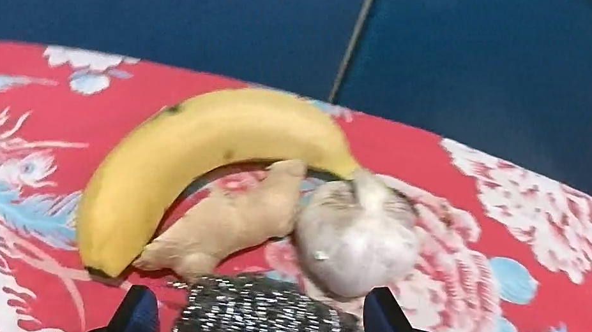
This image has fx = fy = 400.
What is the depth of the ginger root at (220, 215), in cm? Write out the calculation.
Real size: about 2.6 cm
Edges: (210, 195), (238, 251)
Size in the image = sqrt((238 - 210)^2 + (251 - 195)^2) = 63 px
Distance from the camera = focal length * real size / size in the image = 400 * 2.6 / 63 = 16.5 cm
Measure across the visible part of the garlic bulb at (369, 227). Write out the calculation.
Real size: about 5.6 cm
Edges: (299, 260), (412, 208)
Size in the image = sqrt((412 - 299)^2 + (260 - 208)^2) = 124 px
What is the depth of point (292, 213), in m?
0.177
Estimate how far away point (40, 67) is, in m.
0.233
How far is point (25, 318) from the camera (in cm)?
13.5
